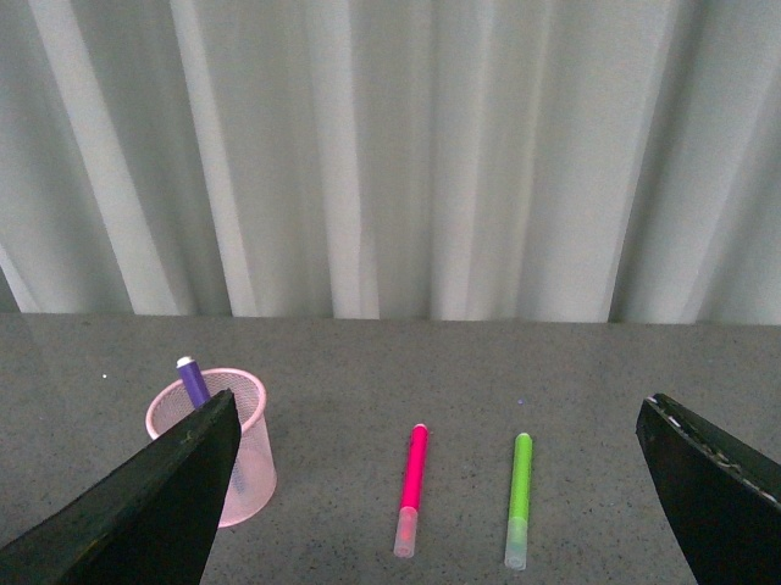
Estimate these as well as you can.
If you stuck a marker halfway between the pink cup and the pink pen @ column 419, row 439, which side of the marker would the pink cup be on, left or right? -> left
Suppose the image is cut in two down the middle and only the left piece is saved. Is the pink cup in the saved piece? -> yes
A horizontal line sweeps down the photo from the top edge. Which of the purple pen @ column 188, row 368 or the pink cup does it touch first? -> the purple pen
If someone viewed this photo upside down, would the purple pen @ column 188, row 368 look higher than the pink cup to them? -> no
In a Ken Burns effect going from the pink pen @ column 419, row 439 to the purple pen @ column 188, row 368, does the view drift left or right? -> left
